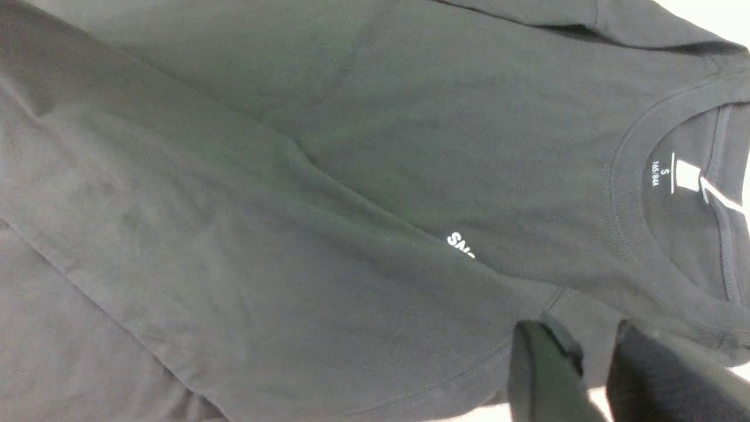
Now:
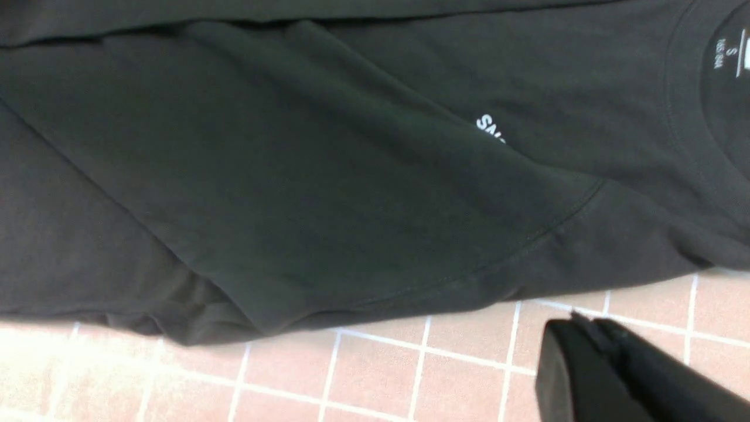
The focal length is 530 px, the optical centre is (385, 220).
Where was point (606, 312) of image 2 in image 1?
hidden
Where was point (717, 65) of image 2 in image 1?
[654, 184]
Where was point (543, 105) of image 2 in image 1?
[505, 222]
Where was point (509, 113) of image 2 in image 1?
[476, 231]
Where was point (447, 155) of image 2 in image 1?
[423, 270]
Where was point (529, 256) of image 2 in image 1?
[503, 361]
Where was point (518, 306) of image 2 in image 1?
[496, 410]
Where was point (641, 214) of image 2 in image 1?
[601, 319]
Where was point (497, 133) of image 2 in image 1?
[466, 249]
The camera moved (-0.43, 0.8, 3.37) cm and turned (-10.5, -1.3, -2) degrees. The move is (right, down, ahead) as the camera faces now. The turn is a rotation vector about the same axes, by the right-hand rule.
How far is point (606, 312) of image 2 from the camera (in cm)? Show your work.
Same point in image 1: hidden, so can't triangulate
Estimated depth ≈ 30.8 cm
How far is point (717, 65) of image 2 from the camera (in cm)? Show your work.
Same point in image 1: (654, 184)
Lens distortion: small
Corrected for the turn = (654, 184) rotated by (10.5, 1.3, 2) degrees = (680, 93)
Parallax in x = 680 - 717 = -37 px
Pixels from centre = 680 - 385 = 295 px
Depth = (focal length * move right - pixels from centre * move ahead) / parallax = (530 * (-0.43) - 295 * 3.37) / (-37) = (-227.9 - 994.15) / (-37) = -1222.05 / (-37) = 33.0 cm
